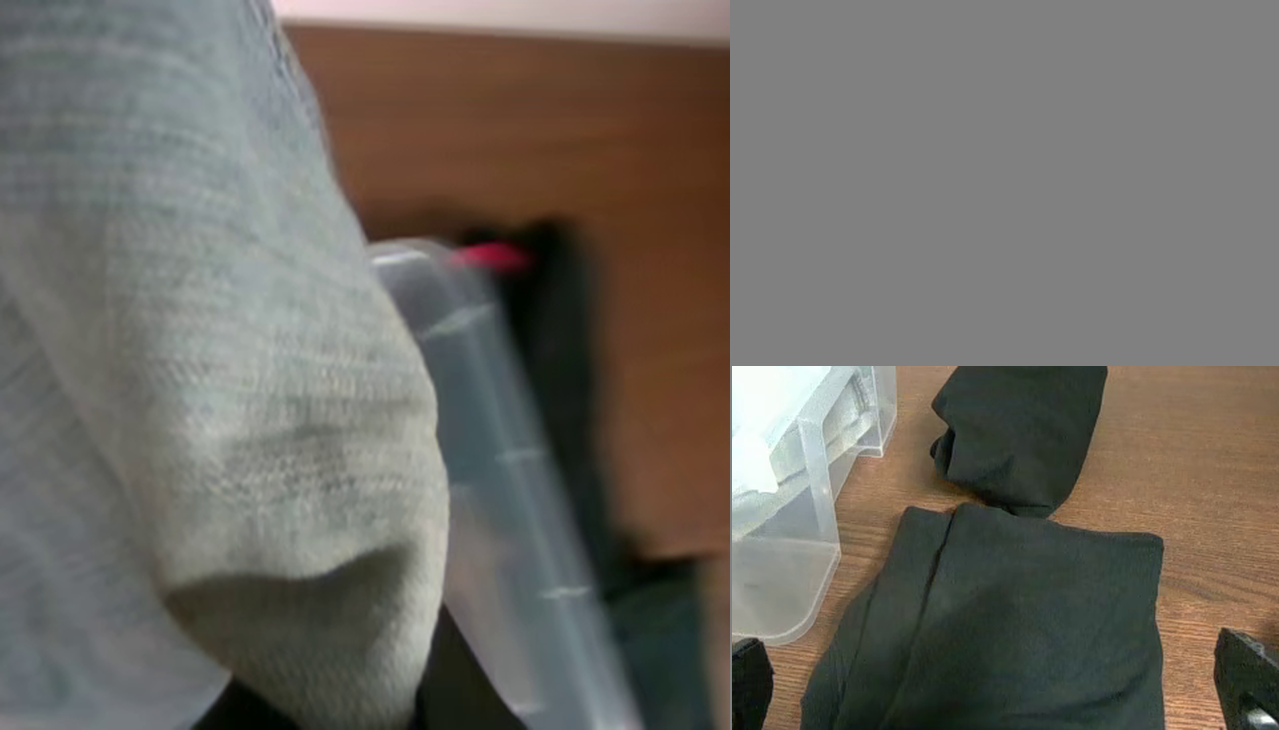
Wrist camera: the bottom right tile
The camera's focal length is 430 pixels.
The arm's lateral step to align the jaws with the flat black garment at (1018,626) is 0.9 inches to the right.
The distance from the camera to the flat black garment at (1018,626) comes out to 9.0 inches.
